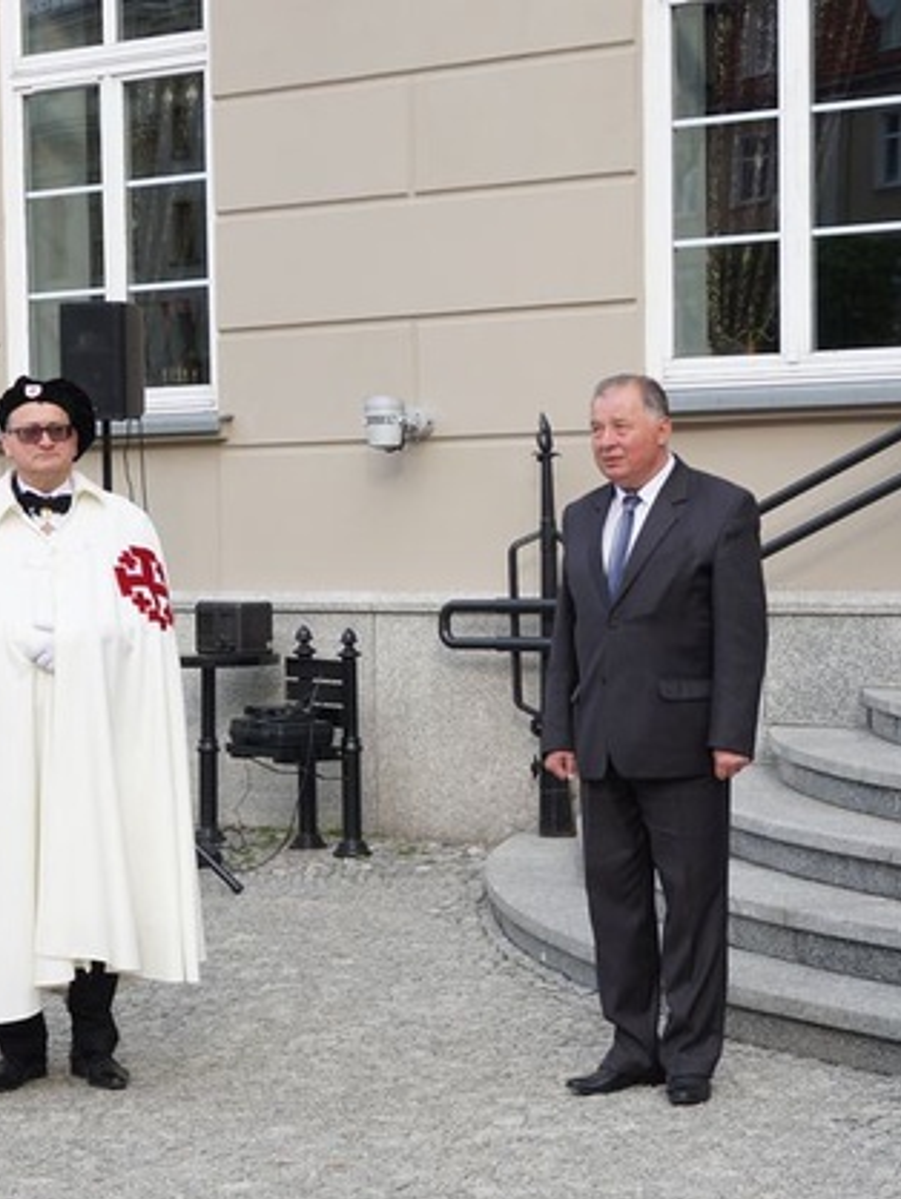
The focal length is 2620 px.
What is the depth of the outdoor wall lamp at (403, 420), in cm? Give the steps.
Opposite edges: (363, 423), (434, 423)
True size ≈ 31.2 cm
Size in the image = 434 - 363 = 71 px
Depth = focal length * true size / size in the image = 2620 * 31.2 / 71 = 1151.3 cm
